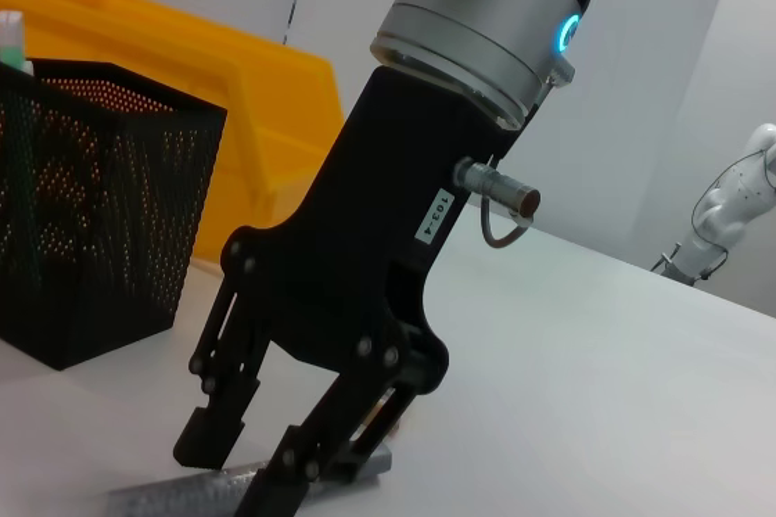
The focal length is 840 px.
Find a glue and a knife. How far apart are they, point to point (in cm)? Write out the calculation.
Glue: at (10, 40), depth ~ 33.8 cm
Knife: at (171, 498), depth ~ 26.7 cm
Difference in the image plane ~ 17.6 cm
Depth difference = 33.8 - 26.7 = 7.1 cm
Straight-line distance = sqrt(difference in the image plane**2 + depth difference**2) = sqrt(17.6**2 + 7.1**2) = 19.0 cm
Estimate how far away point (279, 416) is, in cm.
35.8
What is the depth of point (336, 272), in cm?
25.2
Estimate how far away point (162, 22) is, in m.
0.609
